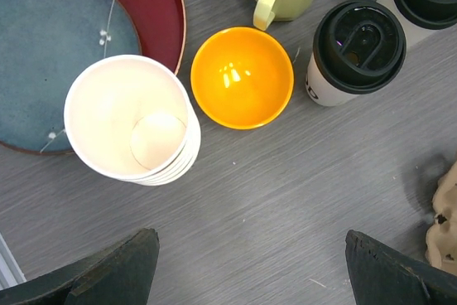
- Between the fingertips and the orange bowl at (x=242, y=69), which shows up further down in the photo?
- The fingertips
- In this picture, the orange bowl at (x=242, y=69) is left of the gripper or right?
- Left
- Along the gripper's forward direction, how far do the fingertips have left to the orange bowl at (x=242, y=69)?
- 27.9 centimeters
